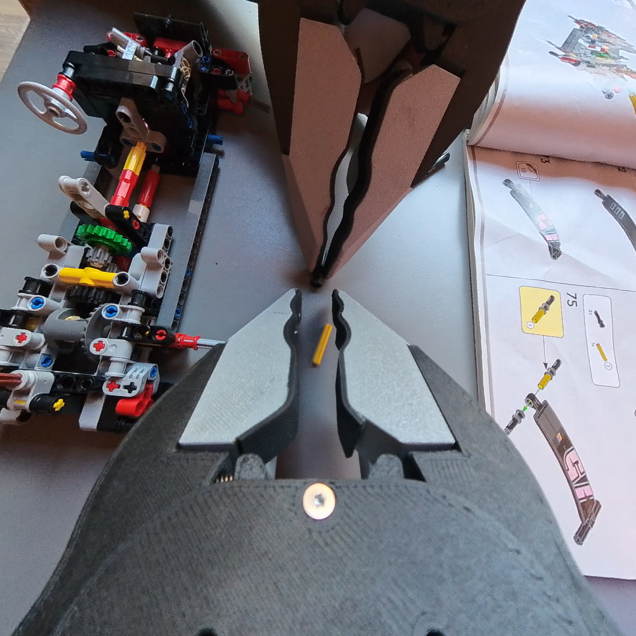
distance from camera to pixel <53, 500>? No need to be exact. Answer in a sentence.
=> The distance from the camera to pixel <53, 500> comes out to 12 cm.
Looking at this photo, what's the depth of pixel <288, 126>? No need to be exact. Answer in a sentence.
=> The z-distance from the camera to pixel <288, 126> is 11 cm.
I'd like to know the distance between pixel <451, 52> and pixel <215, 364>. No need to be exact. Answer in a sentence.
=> Taking depth into account, pixel <451, 52> and pixel <215, 364> are 14 cm apart.
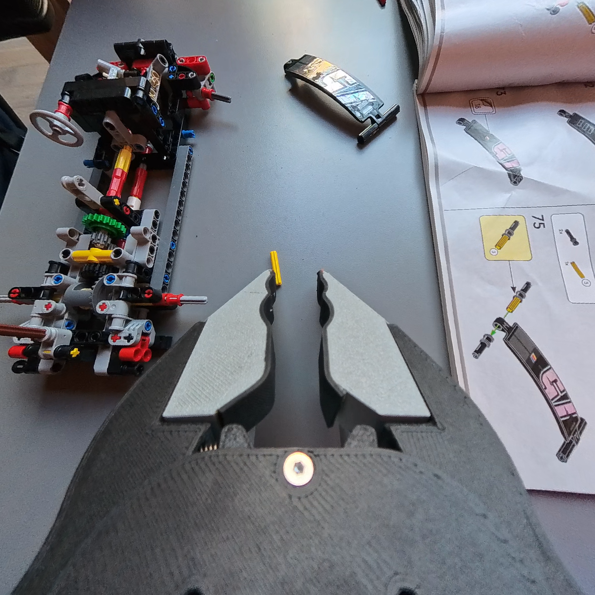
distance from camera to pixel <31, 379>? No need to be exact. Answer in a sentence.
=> The distance from the camera to pixel <31, 379> comes out to 16 cm.
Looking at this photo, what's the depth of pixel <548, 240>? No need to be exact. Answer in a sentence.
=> The z-distance from the camera to pixel <548, 240> is 15 cm.
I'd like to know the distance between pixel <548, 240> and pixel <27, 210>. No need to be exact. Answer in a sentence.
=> Taking depth into account, pixel <548, 240> and pixel <27, 210> are 37 cm apart.
